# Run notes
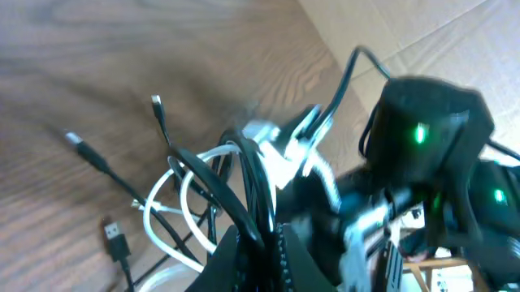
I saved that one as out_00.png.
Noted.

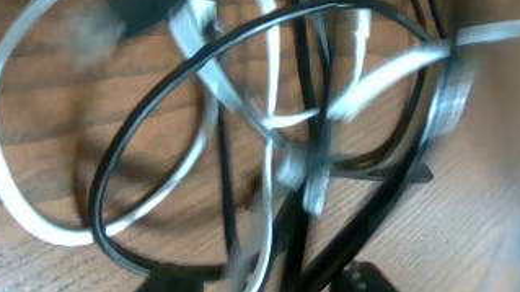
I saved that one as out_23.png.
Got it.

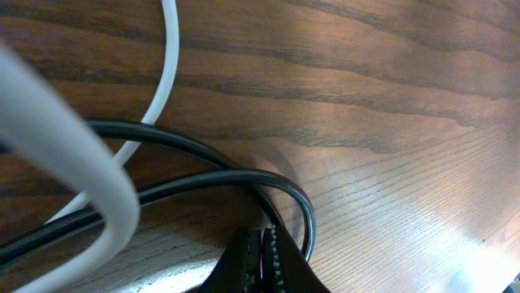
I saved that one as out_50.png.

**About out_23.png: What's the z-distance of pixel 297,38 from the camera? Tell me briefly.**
Around 232mm.

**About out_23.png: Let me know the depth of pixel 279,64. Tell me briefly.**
Approximately 226mm.

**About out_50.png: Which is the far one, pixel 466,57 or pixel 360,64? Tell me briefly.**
Probably pixel 466,57.

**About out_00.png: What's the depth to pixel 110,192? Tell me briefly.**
About 262mm.

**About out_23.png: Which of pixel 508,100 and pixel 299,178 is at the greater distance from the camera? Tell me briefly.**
pixel 508,100

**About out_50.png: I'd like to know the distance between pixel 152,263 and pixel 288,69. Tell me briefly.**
Somewhere around 73mm.

